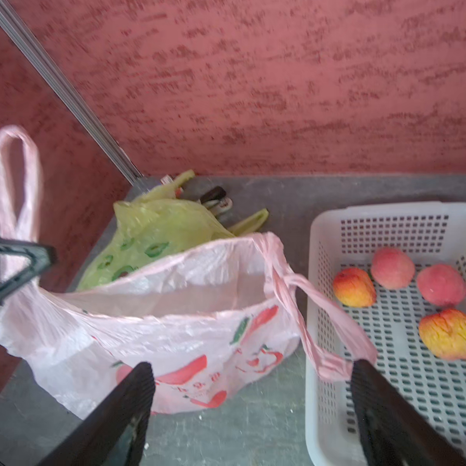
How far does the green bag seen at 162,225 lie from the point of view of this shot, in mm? 655 mm
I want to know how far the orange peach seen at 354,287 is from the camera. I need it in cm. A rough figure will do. 42 cm
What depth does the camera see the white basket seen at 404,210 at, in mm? 431 mm
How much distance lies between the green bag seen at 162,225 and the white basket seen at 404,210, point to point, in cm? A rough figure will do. 52 cm
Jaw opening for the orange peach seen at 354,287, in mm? 63 mm
